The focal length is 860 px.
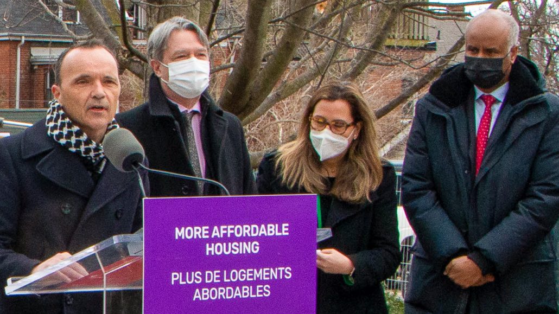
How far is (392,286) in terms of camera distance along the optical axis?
7074mm

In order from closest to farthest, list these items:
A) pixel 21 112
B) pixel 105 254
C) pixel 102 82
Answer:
pixel 105 254, pixel 102 82, pixel 21 112

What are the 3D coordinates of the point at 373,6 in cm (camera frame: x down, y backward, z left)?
(-161, -923, -100)

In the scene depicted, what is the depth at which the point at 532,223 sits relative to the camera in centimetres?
382

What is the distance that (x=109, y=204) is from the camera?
319 cm

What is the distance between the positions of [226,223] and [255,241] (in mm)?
108

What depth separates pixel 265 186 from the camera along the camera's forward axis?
4219 millimetres

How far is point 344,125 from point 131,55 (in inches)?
116

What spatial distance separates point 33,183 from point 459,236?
190 centimetres

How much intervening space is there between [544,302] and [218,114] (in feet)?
5.61

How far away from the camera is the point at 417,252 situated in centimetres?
418

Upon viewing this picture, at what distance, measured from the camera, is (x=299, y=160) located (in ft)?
13.6

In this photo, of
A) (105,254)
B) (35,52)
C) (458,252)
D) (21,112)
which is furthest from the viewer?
(35,52)

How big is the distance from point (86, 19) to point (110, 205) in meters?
3.50

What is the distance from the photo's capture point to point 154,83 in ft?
12.8

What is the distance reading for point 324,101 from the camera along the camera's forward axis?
4.16 meters

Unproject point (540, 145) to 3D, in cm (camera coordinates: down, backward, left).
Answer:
(-5, -396, -120)

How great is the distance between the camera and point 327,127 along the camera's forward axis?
13.4ft

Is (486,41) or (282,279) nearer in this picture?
(282,279)

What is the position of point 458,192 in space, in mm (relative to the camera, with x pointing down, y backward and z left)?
(166, -3984, -831)

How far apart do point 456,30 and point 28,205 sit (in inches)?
1141

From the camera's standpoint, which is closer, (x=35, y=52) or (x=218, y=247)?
(x=218, y=247)

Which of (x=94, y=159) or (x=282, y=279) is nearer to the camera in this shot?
(x=282, y=279)
